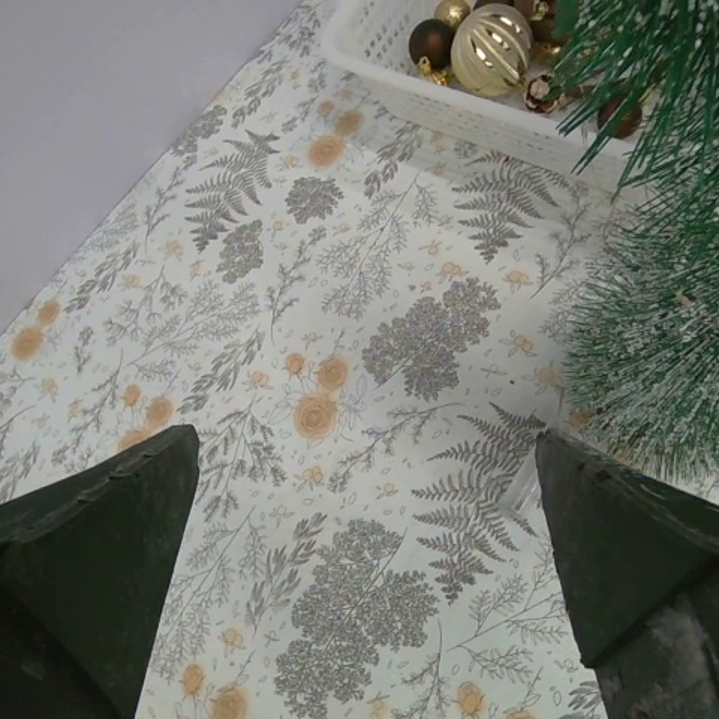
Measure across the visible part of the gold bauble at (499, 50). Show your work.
Real size ~ 7.1 cm
Opposite edges: (451, 50), (531, 50)
Size in pixels = 531 - 451 = 80 px
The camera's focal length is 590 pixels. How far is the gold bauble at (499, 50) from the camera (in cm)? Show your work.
Depth = focal length * real size / size in pixels = 590 * 7.1 / 80 = 52.4 cm
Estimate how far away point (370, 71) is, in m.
0.494
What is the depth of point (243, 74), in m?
0.689
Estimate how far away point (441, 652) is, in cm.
42.5
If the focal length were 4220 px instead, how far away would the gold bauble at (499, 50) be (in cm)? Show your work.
Depth = focal length * real size / size in pixels = 4220 * 7.1 / 80 = 374.5 cm
